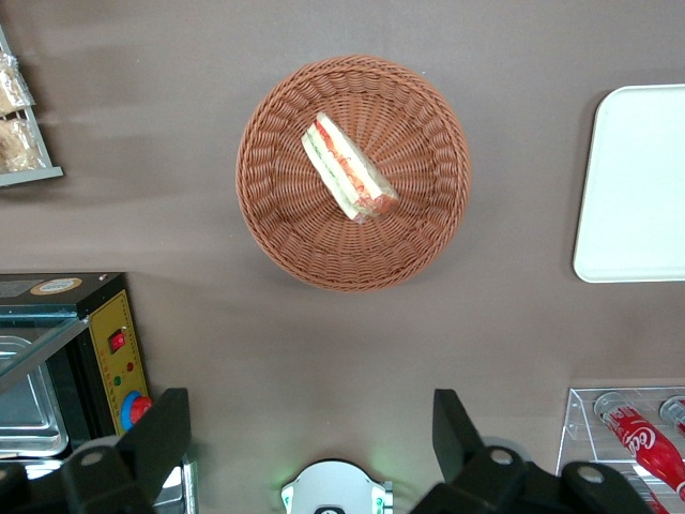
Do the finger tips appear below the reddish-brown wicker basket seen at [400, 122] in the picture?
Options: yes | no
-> yes
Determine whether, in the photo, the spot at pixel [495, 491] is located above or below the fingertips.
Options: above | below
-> below
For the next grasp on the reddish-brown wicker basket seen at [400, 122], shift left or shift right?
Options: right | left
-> right
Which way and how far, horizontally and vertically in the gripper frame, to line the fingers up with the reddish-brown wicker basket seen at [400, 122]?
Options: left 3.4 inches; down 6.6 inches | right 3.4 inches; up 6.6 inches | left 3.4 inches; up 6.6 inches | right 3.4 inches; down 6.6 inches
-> right 3.4 inches; up 6.6 inches
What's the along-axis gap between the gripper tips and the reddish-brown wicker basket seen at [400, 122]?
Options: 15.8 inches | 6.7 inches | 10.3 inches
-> 15.8 inches
